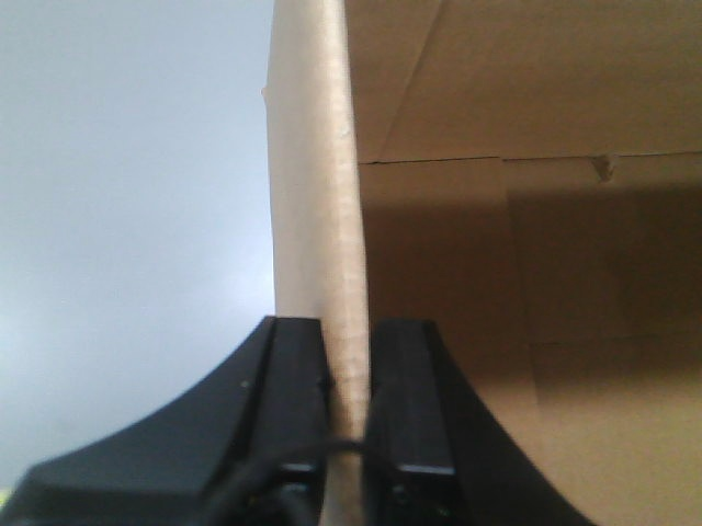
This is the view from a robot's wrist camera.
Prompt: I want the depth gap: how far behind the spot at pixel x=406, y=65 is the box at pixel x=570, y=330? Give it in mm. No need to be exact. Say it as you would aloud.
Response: one hundred seven millimetres

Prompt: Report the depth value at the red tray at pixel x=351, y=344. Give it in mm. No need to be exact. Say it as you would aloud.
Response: red tray not found

